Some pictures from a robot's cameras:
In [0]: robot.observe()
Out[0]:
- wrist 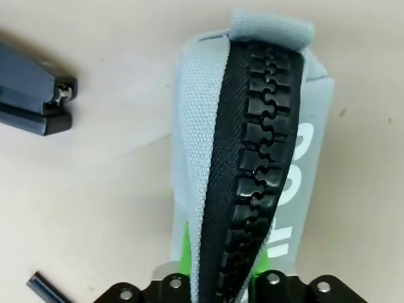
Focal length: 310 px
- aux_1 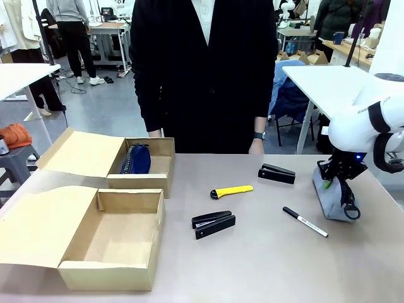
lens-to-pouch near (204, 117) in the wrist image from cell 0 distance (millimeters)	87
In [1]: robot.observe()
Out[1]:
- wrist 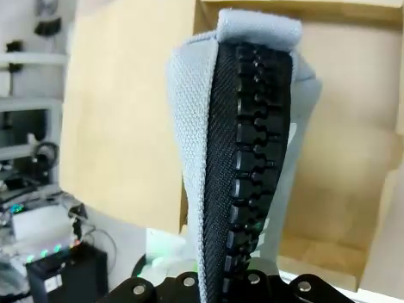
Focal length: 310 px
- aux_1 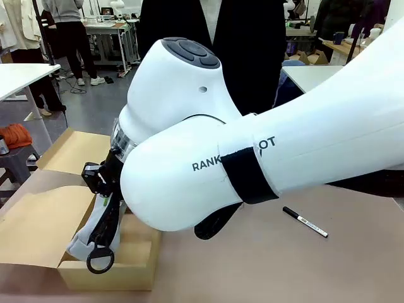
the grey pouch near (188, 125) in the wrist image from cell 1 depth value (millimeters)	83
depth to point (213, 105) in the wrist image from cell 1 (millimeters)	79
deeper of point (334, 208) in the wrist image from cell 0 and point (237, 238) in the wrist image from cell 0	point (334, 208) in the wrist image from cell 0
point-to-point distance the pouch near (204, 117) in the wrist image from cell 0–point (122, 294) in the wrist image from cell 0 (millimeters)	63
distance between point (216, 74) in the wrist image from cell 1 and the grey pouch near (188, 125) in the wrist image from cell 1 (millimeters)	15
